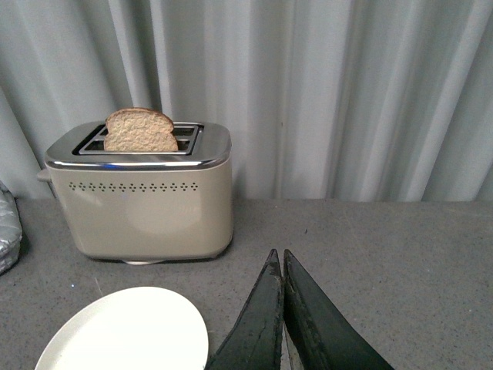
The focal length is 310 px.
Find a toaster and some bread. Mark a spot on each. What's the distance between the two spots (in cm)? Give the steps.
Toaster: at (139, 208), depth ≈ 42.1 cm
Bread: at (135, 129), depth ≈ 42.5 cm
Gap across the image ≈ 11.0 cm
Depth gap = 42.5 - 42.1 = 0.4 cm
Total distance = √(gap across the image² + depth gap²) = √(11.0² + 0.4²) = 11.0 cm
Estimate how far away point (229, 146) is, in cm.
44.0
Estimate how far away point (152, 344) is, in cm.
37.0
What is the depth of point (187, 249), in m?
0.466
